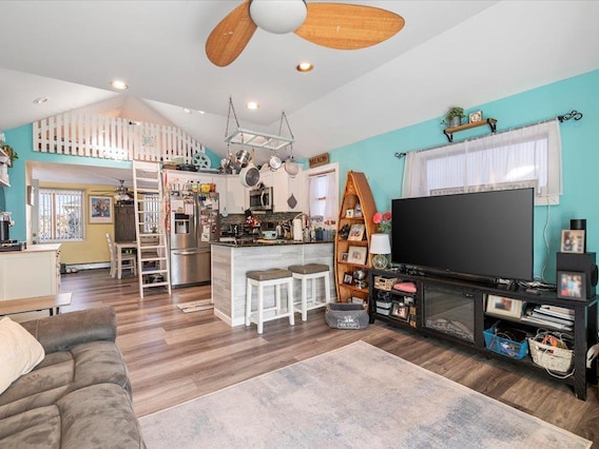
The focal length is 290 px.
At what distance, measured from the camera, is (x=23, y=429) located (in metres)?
1.09

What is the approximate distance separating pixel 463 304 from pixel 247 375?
83.2 inches

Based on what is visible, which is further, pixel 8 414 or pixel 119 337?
pixel 119 337

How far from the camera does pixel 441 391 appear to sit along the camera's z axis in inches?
87.7

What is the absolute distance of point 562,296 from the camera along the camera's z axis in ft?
7.45

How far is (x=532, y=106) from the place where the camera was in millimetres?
2795

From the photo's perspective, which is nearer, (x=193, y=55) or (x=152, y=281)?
(x=193, y=55)

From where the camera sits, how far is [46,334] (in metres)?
1.77

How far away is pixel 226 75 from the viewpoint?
304 centimetres

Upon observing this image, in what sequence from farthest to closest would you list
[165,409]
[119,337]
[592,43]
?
[119,337] → [592,43] → [165,409]

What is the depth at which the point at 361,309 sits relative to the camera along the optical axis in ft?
12.0

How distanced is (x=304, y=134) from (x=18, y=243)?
13.2ft

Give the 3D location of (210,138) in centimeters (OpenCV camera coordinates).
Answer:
(-194, -186, 623)

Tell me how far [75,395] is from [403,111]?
3.91 m

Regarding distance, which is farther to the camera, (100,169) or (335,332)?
(100,169)

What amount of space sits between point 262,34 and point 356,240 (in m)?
2.60

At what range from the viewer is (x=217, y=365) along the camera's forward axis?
256cm

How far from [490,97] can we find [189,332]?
404 centimetres

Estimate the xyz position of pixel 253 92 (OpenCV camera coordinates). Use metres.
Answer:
(-0.56, -1.58, 3.48)

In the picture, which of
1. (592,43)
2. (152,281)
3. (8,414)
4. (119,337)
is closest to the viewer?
(8,414)

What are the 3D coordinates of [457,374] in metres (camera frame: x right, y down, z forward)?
(1.30, 1.24, 2.50)

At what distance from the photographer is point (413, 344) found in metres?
3.10

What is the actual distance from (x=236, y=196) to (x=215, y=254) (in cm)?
276
